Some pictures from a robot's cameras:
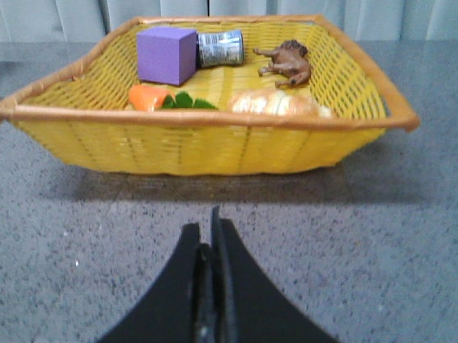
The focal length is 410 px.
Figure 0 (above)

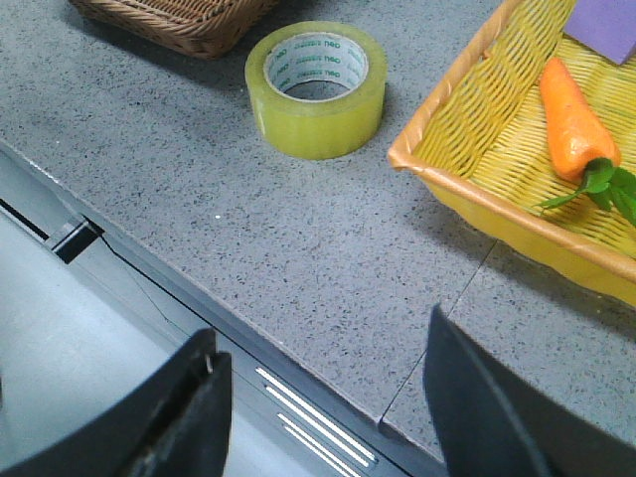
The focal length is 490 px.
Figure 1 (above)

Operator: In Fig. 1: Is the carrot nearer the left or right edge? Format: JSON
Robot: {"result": "right"}
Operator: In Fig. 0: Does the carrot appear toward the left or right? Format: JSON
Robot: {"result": "left"}
